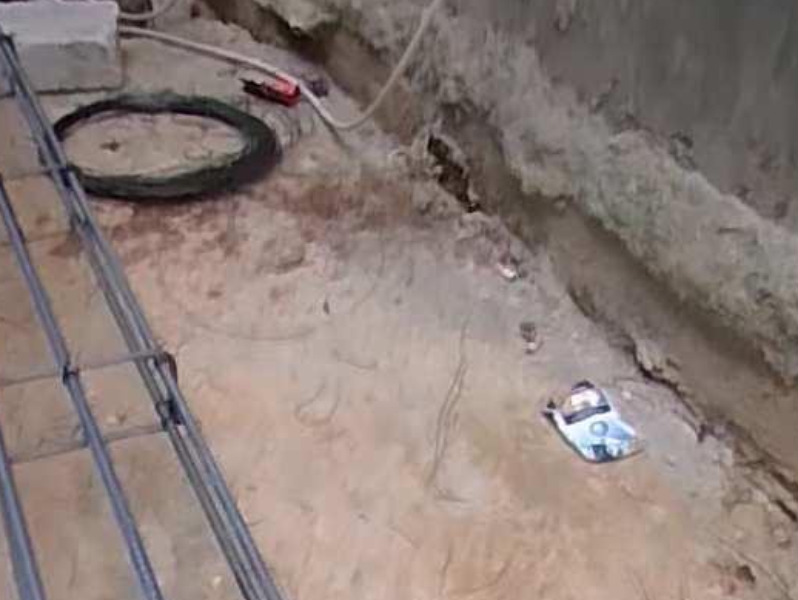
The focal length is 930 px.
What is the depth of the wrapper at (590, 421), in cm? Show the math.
Edge pixels: (571, 387), (624, 457)
Actual size ≈ 8.3 cm
Size in pixels = √((624 − 571)² + (457 − 387)²) = 88 px
Depth = focal length × actual size ÷ size in pixels = 930 × 8.3 ÷ 88 = 87.7 cm
